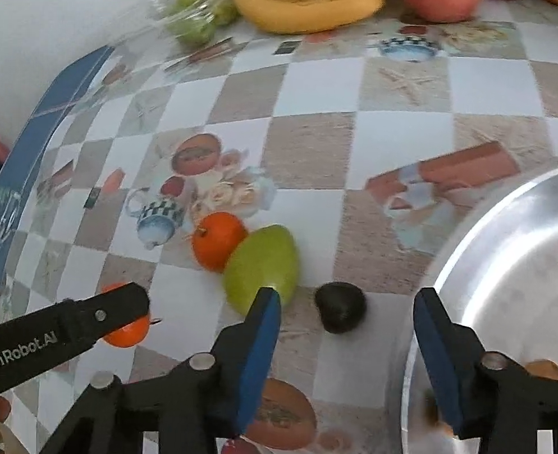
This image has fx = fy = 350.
Which one is deeper in the image, pixel 155,352 or pixel 341,10?
Answer:
Pixel 341,10.
Can you see whether pixel 71,254 or pixel 484,93 is farther from the camera?
Answer:
Pixel 71,254.
Pixel 291,337 and pixel 241,179: how much farther off is the second one? Spell it out.
Answer:
Six centimetres.
From the camera's point of view, is pixel 547,82 more than 12 centimetres away?
Answer:
Yes.
How far is pixel 341,10 from pixel 547,82? Spell it out.
Answer:
Eighteen centimetres.
Please estimate how far pixel 241,179 lies from pixel 484,93. Spell it out.
Answer:
Eighteen centimetres.
